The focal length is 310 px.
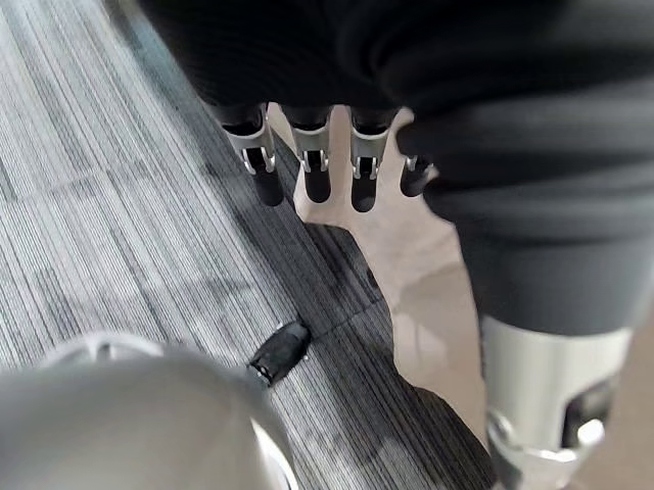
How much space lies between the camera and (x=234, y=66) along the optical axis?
7.3 cm

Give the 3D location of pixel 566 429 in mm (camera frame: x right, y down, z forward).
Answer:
(51, 38, 68)

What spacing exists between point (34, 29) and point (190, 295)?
63.7cm

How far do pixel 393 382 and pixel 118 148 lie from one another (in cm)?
67.3

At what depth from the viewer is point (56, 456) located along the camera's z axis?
119 mm

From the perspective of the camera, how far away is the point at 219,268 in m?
0.559

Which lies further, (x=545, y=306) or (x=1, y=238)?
(x=1, y=238)

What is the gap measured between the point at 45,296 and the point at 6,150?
28.3 cm

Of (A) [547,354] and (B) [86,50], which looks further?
(B) [86,50]

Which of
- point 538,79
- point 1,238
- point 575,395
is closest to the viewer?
point 538,79

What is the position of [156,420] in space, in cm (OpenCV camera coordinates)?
(-9.3, 8.6, 16.2)

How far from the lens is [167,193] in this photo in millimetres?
577

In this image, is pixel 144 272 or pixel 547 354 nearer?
pixel 547 354

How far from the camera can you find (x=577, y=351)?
2.42 inches

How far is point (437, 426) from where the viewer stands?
0.560m

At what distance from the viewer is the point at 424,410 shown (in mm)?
563

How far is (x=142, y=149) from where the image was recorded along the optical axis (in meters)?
0.588

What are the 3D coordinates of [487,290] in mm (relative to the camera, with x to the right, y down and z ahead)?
(33, 8, 68)

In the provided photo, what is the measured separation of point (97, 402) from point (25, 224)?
1.942 feet

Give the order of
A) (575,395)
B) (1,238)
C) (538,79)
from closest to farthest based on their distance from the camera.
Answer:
(538,79)
(575,395)
(1,238)

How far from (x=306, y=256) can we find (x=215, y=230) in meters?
0.175

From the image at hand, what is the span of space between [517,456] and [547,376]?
0.083ft

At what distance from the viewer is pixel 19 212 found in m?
0.538
